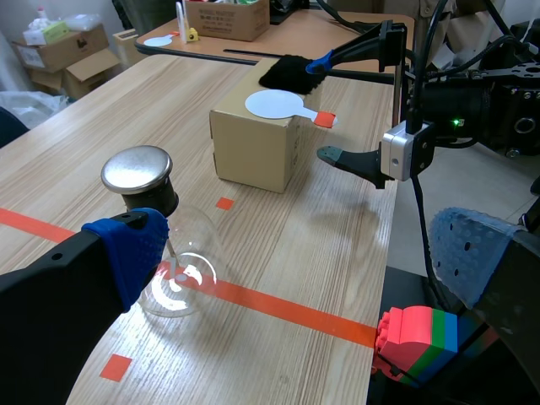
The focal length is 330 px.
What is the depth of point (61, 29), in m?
1.865
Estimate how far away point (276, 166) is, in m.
0.408
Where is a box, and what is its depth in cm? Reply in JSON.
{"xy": [222, 20], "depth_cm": 81.9}
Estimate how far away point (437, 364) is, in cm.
26.3
